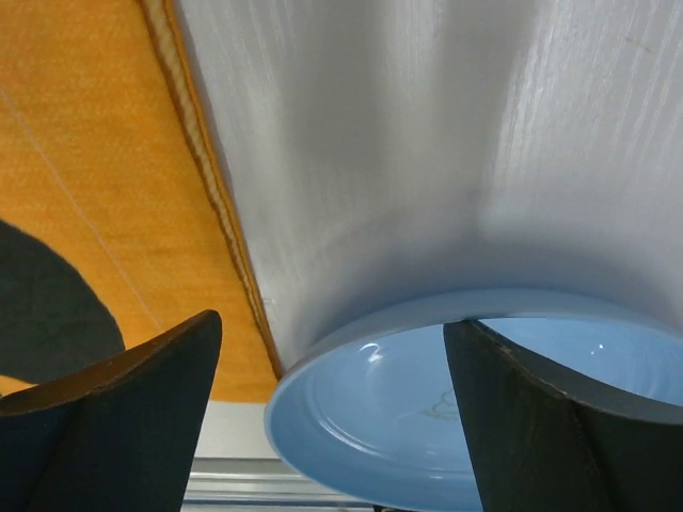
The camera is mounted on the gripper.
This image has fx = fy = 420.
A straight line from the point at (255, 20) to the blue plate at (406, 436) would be 23.7 cm long.
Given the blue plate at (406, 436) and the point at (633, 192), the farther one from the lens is the blue plate at (406, 436).
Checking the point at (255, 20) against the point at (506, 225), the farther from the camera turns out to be the point at (506, 225).
